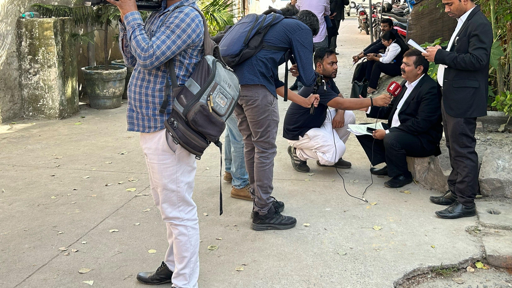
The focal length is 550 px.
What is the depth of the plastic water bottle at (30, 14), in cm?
770.3
